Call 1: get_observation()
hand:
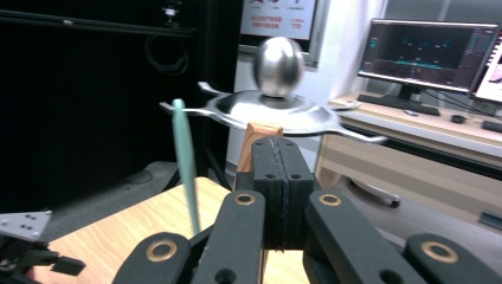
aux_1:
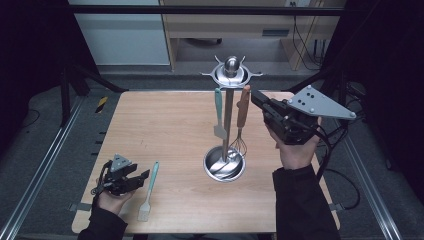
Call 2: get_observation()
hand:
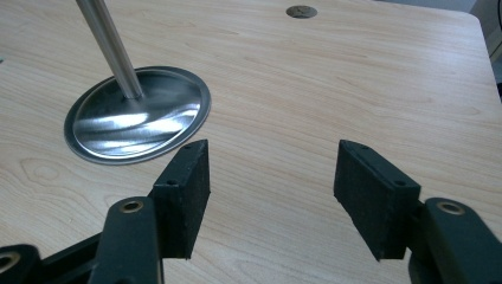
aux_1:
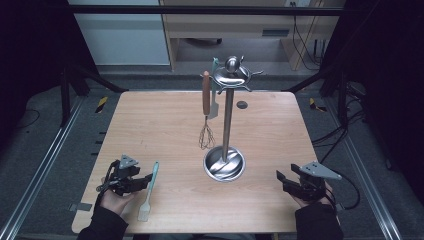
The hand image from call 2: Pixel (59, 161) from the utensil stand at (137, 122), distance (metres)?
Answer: 0.07 m
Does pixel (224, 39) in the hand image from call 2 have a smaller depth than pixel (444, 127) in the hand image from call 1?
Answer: Yes
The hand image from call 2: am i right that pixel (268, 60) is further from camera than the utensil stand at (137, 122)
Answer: Yes
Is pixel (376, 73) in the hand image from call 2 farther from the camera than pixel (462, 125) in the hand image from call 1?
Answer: No
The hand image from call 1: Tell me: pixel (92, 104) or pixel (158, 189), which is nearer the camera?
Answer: Pixel (92, 104)
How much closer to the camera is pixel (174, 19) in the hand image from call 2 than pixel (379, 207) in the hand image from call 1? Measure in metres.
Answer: 1.31 m
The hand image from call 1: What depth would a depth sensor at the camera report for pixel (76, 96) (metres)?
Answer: 1.21 m
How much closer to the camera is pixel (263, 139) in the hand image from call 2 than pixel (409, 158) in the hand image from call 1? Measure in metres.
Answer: 1.03 m
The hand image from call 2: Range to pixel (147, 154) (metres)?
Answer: 0.23 m
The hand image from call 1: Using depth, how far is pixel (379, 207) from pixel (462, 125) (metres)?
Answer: 0.75 m
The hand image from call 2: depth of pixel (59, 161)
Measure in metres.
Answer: 0.23 m
